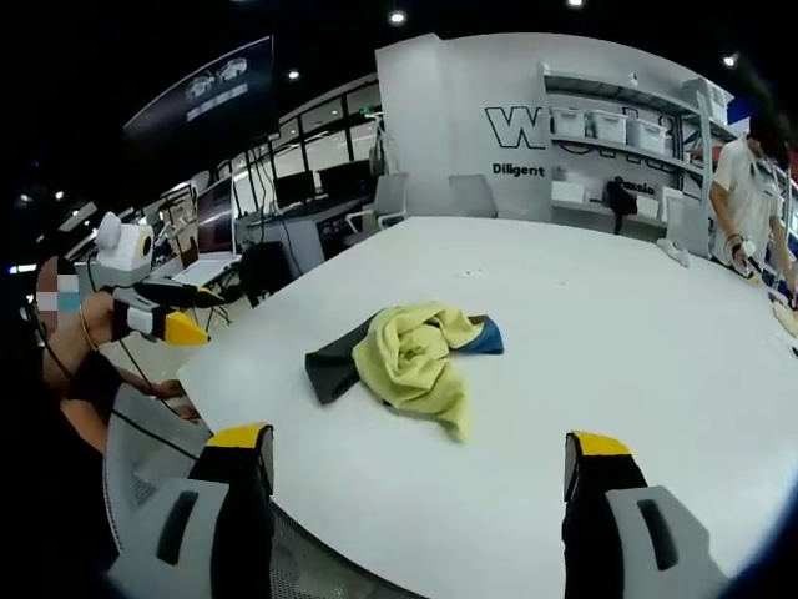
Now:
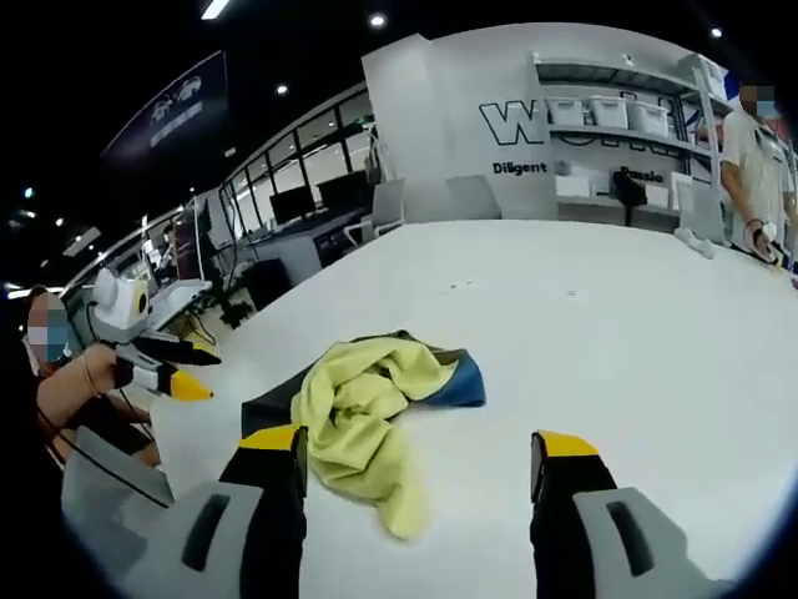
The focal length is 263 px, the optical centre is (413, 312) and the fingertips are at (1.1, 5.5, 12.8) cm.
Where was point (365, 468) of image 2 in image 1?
[431, 389]
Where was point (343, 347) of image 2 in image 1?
[400, 307]
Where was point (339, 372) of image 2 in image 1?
[402, 324]
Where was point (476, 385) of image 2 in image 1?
[497, 339]
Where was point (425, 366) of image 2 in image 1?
[462, 324]
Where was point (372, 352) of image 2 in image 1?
[426, 310]
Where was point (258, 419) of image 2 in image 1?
[320, 368]
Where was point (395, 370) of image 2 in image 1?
[442, 325]
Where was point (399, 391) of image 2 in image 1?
[445, 340]
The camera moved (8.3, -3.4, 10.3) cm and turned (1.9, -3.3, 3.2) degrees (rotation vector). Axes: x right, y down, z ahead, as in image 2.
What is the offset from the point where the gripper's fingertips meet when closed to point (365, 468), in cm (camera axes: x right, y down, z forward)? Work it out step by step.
Match in image 1: (431, 389)
Lens distortion: too large to triangulate
Estimated depth ≈ 19.2 cm
Right of the camera ≈ -4.0 cm
Down from the camera ≈ 13.1 cm
Offset = (right, down, depth) − fingertips = (-4.0, 13.1, 19.2) − (1.1, 5.5, 12.8) = (-5.1, 7.6, 6.4) cm
If I closed now, would that point be between the fingertips? no
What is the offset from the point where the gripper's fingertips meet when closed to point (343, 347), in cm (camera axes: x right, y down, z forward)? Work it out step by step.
Match in image 1: (400, 307)
Lens distortion: small
With the camera's turn undone = (400, 307) rotated by (-1.9, 3.3, -3.2) degrees = (415, 316)
Disparity in x = 415 − 343 = 72 px
Pixels from centre = 415 − 413 = 2 px
Depth = (focal length × move right − pixels from centre × move ahead) / disparity = (263 × 8.3 − 2 × 10.3) / 72 = (2182.9 − 20.6) / 72 = 2162.3 / 72 = 30.0 cm
Right of the camera ≈ -8.3 cm
Down from the camera ≈ 4.1 cm
Offset = (right, down, depth) − fingertips = (-8.3, 4.1, 30.0) − (1.1, 5.5, 12.8) = (-9.4, -1.4, 17.2) cm
If I closed now, would that point be between the fingertips? no
